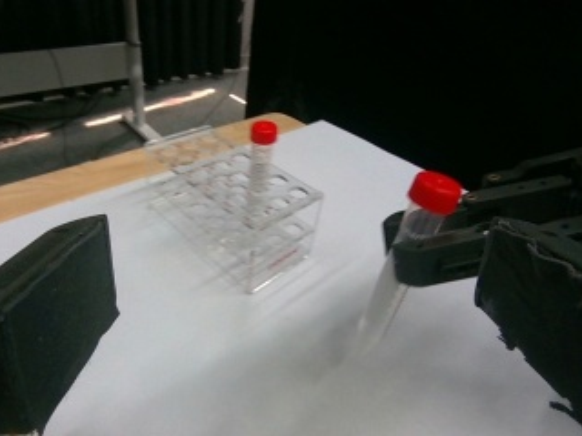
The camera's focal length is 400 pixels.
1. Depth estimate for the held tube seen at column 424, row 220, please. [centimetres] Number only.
18.0
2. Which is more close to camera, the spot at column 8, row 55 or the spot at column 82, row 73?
spot at column 8, row 55
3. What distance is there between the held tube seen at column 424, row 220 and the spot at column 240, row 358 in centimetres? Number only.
17.0
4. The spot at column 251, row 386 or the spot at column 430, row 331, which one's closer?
spot at column 251, row 386
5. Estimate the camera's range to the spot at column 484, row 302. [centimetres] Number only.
9.1
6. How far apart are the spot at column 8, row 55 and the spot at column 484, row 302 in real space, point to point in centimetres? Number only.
173.1
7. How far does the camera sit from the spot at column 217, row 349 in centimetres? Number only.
28.3
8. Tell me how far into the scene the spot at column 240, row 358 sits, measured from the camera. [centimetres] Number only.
28.0
